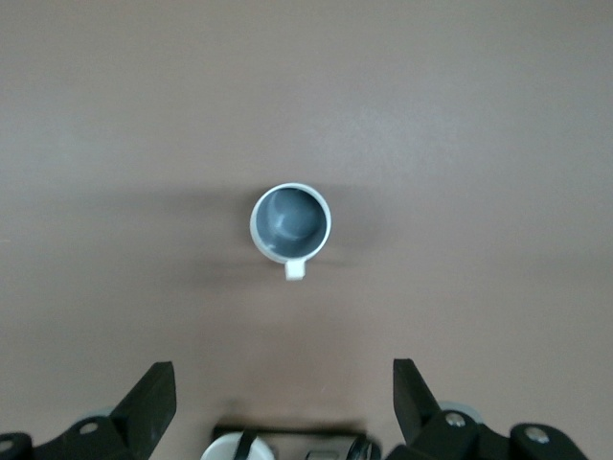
Locate the cup with one point.
Answer:
(289,220)
What depth does the camera see the surface at (319,431) at? No need to be exact. Tell me briefly.
Answer:
Looks like 0.54 metres.
Estimate the camera's range to the surface at (270,43). No need to be exact. Tell me briefly.
Answer:
Around 0.44 metres.
